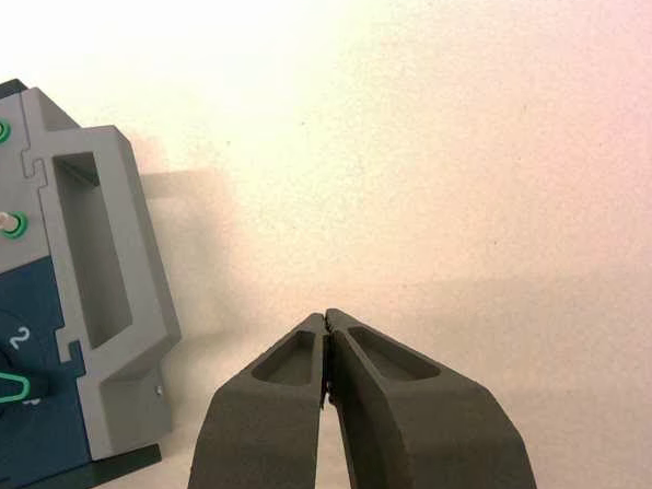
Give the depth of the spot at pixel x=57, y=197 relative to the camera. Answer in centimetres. About 23.1 centimetres.
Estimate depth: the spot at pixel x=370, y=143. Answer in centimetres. About 30.3 centimetres.
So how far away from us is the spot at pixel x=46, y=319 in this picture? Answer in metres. About 0.215 metres.
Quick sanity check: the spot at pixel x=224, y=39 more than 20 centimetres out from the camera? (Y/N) Y.
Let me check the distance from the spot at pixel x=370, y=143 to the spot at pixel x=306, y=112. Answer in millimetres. About 48 millimetres.
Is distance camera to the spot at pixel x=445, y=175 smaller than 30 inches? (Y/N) Y.
